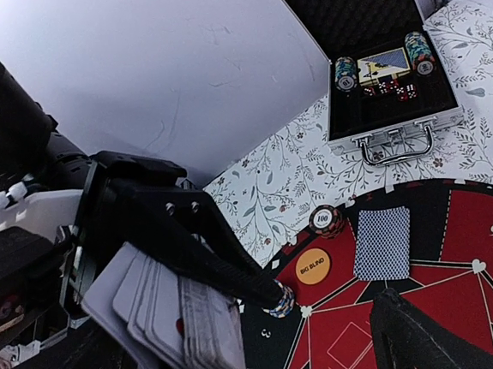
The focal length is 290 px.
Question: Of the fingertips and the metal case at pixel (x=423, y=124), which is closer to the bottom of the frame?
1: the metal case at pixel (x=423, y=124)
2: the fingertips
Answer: 2

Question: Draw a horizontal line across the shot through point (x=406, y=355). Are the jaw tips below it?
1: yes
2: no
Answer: 2

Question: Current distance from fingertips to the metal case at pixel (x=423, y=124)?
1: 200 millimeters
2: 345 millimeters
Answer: 2

